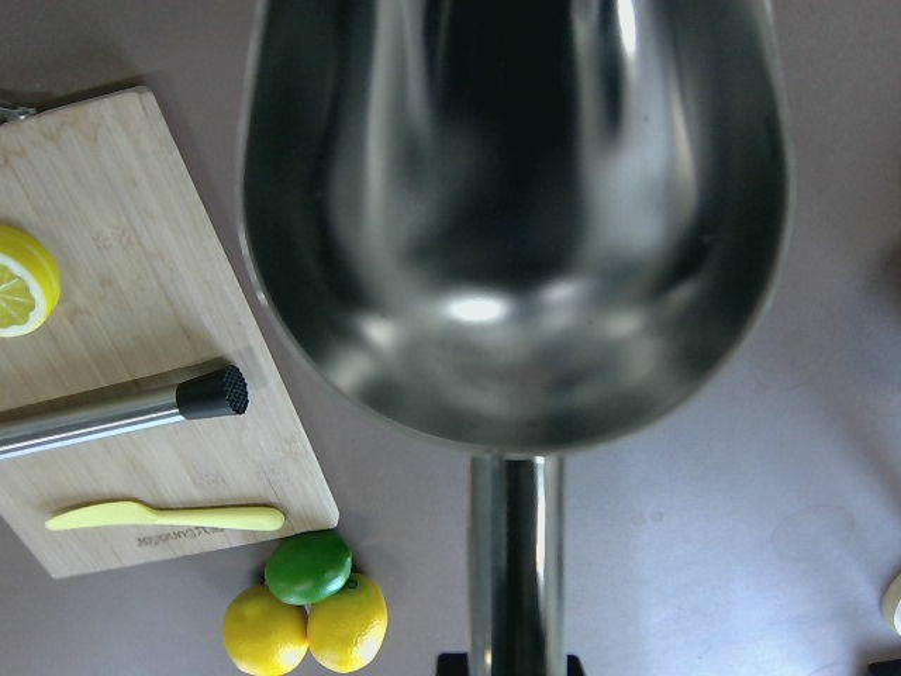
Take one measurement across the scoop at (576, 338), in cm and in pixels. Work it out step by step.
Physical span: about 10.0 cm
Opposite edges: (289, 338), (742, 338)
Span in pixels = 742 - 289 = 453 px
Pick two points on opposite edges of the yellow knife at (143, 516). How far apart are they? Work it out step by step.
Physical span: about 16.5 cm
Opposite edges: (54, 516), (285, 516)
Span in pixels = 285 - 54 = 231 px
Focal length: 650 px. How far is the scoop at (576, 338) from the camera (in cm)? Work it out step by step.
Depth = focal length * physical span / span in pixels = 650 * 10.0 / 453 = 14.3 cm
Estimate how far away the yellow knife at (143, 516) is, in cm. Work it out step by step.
Depth = focal length * physical span / span in pixels = 650 * 16.5 / 231 = 46.4 cm
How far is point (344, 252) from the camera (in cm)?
14.3
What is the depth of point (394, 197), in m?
0.140
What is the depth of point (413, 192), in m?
0.140
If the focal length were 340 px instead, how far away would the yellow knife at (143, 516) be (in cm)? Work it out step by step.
Depth = focal length * physical span / span in pixels = 340 * 16.5 / 231 = 24.3 cm
